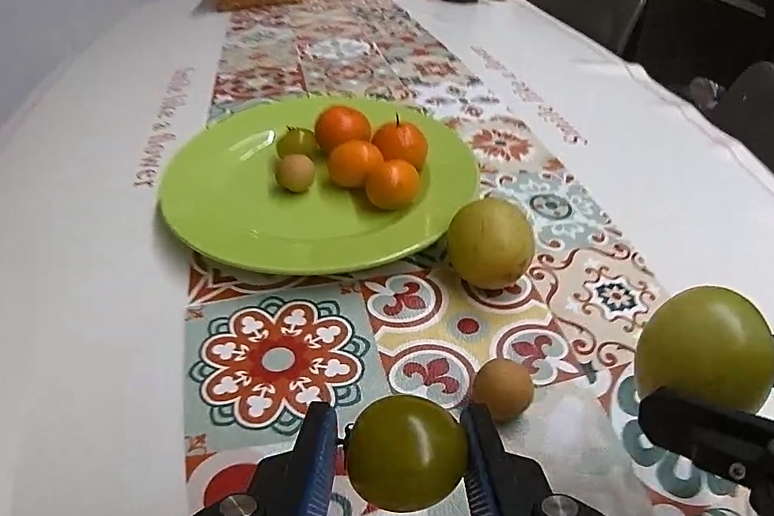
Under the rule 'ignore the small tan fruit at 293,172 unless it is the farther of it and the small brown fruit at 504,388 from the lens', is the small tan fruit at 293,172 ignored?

no

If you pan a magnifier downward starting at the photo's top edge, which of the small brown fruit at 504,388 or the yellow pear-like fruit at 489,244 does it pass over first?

the yellow pear-like fruit

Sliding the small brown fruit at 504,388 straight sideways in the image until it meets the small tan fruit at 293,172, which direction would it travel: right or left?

left

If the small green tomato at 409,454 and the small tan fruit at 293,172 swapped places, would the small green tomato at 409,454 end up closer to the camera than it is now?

no

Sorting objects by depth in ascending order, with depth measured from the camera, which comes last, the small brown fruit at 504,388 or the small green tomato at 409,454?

the small brown fruit

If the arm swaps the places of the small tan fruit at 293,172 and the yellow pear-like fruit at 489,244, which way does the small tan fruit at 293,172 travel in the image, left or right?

right

